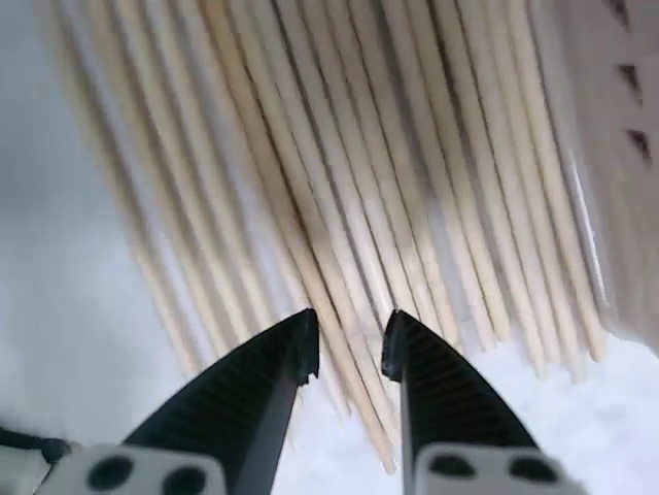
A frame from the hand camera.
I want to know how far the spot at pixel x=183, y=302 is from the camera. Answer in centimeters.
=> Depth: 16.6cm.
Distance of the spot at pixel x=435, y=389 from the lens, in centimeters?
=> The camera is 9.6cm from the spot at pixel x=435, y=389.
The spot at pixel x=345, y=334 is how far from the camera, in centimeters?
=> Somewhere near 17.4cm.
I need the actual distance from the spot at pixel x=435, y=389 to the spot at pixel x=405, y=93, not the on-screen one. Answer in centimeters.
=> That's roughly 9.0cm.
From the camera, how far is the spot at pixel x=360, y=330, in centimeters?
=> 17.3cm from the camera.
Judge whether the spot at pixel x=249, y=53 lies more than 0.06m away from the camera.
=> Yes.
